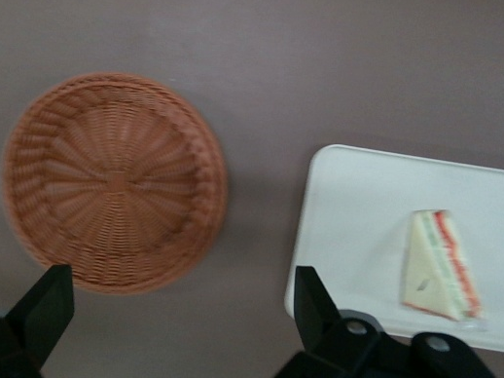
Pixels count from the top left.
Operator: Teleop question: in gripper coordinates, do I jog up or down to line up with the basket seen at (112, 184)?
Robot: down
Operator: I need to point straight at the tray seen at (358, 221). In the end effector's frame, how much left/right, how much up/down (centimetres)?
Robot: 21.9 cm to the right / 11.1 cm down
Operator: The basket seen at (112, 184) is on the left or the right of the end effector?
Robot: left
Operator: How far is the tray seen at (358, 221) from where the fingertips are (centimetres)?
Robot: 43.4 cm
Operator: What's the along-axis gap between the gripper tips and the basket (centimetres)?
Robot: 35.6 cm
